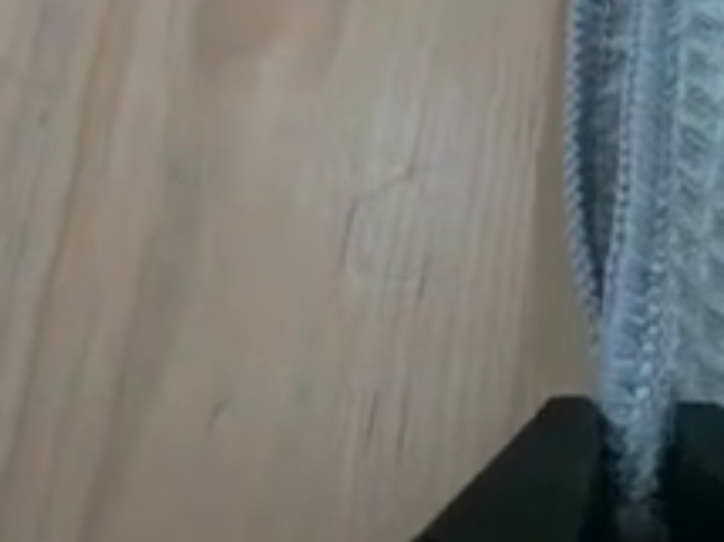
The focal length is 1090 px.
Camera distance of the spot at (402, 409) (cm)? roughly 13.5 cm
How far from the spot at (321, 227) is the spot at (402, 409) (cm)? roughly 2.5 cm
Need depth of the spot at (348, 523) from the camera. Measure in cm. roughly 13.0 cm
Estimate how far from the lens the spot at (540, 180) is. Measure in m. roughly 0.146 m
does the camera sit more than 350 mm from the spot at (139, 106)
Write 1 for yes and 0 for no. 0
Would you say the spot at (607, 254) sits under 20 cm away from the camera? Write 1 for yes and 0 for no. 1
